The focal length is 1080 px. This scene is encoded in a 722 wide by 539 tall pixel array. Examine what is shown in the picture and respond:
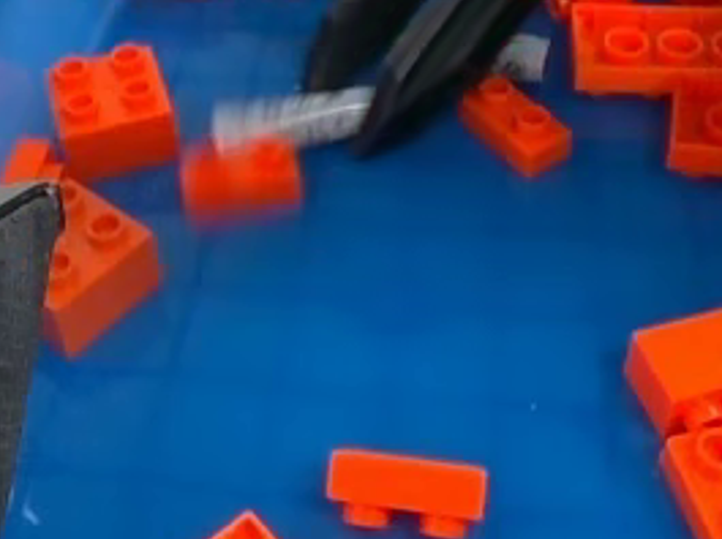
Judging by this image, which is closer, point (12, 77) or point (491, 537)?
point (491, 537)

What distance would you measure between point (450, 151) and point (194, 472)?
0.111 metres

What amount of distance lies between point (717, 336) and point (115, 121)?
15.5 centimetres

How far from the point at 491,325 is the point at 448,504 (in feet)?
0.174

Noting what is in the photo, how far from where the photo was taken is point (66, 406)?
24.1cm

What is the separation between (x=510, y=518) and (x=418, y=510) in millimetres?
21

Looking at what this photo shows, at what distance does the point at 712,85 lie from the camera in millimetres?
286

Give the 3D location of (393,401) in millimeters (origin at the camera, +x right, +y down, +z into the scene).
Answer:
(7, 29, 240)

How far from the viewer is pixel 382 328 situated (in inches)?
9.95

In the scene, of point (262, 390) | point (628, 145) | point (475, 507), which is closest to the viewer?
point (475, 507)

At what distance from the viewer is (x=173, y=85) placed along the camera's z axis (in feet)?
1.018

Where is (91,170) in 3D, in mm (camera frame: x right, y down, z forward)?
(-72, -26, 281)

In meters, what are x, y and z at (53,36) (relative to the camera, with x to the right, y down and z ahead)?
(-0.088, -0.066, 0.296)

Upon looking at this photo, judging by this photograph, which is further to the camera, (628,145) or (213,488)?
(628,145)

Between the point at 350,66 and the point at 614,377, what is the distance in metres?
0.113

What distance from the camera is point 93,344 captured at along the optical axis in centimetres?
25.1

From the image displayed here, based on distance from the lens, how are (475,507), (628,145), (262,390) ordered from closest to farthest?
(475,507) < (262,390) < (628,145)

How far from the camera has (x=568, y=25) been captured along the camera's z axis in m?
0.312

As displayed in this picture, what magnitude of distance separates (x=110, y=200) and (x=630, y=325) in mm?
134

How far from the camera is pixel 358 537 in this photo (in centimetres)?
22.0

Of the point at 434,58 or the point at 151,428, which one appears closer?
the point at 151,428

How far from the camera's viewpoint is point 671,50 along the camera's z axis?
30.3 cm

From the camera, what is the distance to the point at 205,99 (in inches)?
12.06
